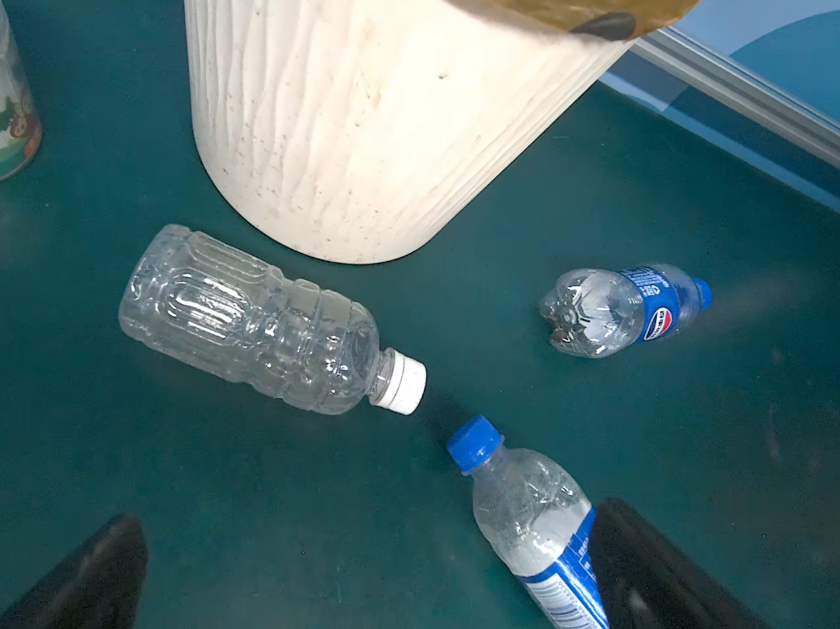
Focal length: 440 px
From the wrist camera, does the white cap show up left or right of the gripper?
=> Looks like right.
Determine if the end effector, advanced 10 in along its pointing direction, would still be short of the white cap. Answer yes or no.
=> no
